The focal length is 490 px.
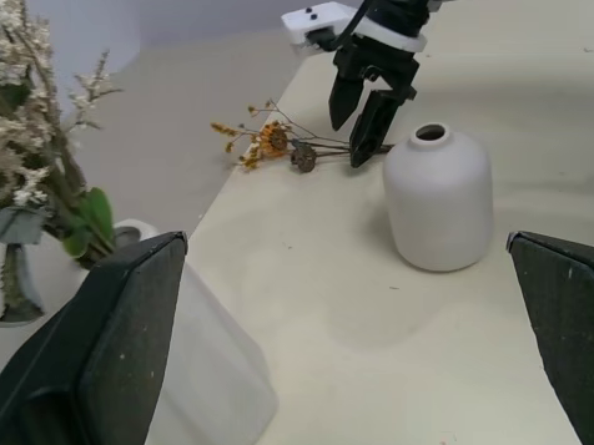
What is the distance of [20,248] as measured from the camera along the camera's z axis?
0.18 m

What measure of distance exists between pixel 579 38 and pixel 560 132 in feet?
0.66

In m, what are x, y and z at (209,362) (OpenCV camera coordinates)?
(-0.046, 0.073, 0.260)

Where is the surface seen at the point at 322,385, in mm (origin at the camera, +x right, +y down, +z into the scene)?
(16, 103, 312)

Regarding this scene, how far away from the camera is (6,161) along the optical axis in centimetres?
17.2

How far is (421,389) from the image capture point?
0.957 ft

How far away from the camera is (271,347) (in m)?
0.35

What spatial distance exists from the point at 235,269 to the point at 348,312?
11.4 cm

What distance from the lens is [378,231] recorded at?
402mm

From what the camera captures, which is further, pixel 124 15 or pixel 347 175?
pixel 124 15

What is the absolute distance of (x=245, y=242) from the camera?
17.35 inches

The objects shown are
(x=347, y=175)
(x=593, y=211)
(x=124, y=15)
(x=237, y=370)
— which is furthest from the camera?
(x=124, y=15)

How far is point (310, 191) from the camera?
472 mm

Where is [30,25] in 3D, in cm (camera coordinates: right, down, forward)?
(-10.0, -7.4, 18.2)

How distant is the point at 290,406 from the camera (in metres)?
0.31

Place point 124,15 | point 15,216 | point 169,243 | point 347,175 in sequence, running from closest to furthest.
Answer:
point 169,243, point 15,216, point 347,175, point 124,15

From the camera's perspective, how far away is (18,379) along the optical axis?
0.199 feet

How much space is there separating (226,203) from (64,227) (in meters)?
0.30

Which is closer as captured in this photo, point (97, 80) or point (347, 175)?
point (97, 80)

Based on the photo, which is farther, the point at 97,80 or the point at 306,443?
the point at 306,443

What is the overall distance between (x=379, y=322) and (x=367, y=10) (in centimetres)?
24.9

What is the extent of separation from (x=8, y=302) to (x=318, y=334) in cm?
21.1
